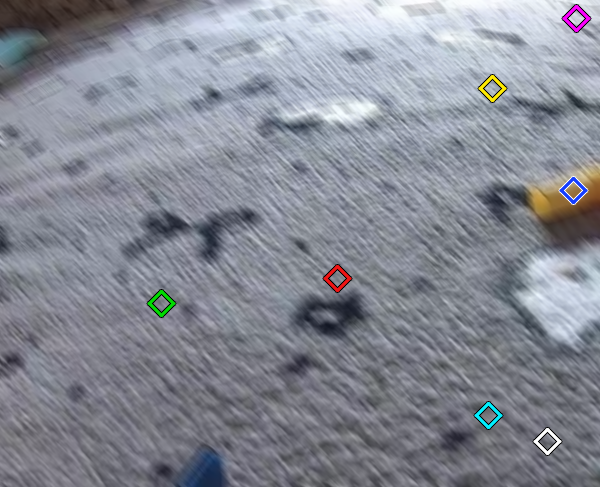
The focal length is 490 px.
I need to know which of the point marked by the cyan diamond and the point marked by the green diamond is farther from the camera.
The point marked by the green diamond, by depth.

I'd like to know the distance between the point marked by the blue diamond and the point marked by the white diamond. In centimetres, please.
Best guess: 14 centimeters.

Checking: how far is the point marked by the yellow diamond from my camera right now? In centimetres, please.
37 centimeters.

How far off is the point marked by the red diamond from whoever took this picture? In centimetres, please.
I'd say 22 centimeters.

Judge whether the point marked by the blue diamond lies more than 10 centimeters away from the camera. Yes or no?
yes

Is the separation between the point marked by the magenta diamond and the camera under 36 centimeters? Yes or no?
no

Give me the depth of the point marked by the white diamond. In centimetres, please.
Estimated at 13 centimeters.

